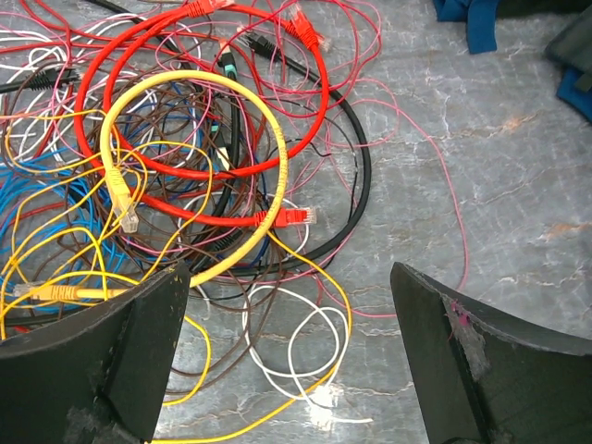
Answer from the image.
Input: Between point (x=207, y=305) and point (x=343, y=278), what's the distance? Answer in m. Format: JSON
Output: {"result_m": 0.100}
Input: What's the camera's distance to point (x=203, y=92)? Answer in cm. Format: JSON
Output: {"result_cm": 28.6}
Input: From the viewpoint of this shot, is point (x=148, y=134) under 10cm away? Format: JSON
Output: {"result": false}
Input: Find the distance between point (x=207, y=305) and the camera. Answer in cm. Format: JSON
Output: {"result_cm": 25.5}
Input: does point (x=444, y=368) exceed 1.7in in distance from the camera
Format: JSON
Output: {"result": true}
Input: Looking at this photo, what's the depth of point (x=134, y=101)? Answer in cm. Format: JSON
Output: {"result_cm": 29.8}
